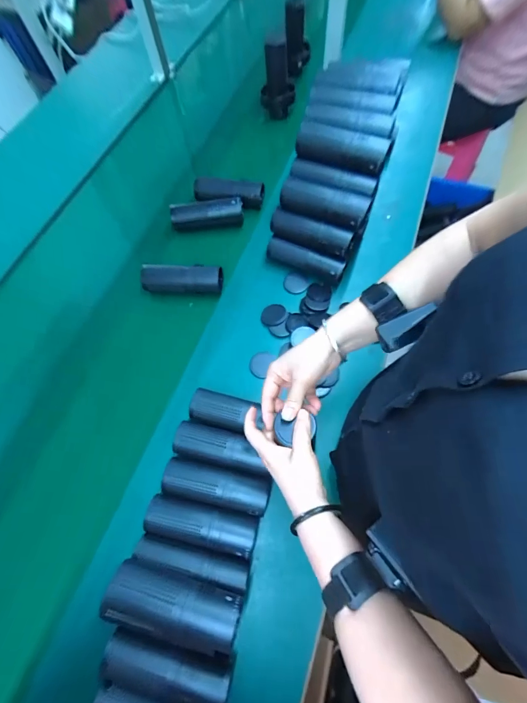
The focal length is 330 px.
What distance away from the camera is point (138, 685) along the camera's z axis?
40.5 cm

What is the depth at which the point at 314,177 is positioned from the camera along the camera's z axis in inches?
23.54

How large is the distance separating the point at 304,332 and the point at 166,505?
0.370 m

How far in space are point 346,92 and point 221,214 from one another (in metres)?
0.337

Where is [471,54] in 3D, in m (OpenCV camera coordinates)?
(0.715, -1.023, 1.118)

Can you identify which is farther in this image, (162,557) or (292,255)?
(292,255)

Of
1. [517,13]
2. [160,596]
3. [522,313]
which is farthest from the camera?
[517,13]

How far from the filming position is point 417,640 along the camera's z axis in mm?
257

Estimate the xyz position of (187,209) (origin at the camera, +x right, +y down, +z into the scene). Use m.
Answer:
(-0.171, -0.319, 0.733)

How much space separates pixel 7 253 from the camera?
1367mm

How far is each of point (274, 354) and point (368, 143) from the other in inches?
16.14

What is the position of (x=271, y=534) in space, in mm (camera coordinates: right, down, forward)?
(13, 281, 498)

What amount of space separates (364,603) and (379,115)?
0.759 metres

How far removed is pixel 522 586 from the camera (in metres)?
0.132

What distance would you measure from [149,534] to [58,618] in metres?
0.241

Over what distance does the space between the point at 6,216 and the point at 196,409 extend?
1.412m

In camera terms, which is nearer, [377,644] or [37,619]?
[377,644]

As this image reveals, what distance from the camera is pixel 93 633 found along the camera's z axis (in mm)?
474

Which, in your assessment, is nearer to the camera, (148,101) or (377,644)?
(377,644)

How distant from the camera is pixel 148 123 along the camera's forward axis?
125.8 centimetres

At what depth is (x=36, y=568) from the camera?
0.565 metres

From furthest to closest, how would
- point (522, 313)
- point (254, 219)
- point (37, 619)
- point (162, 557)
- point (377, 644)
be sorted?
point (254, 219) > point (37, 619) > point (162, 557) > point (377, 644) > point (522, 313)

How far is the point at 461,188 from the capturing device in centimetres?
132.5
